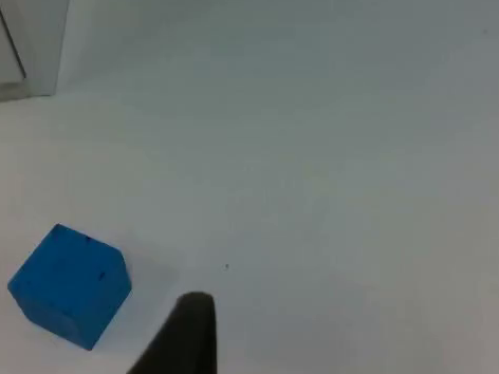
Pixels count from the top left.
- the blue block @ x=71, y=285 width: 6.4 cm
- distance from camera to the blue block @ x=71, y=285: 38.1 cm
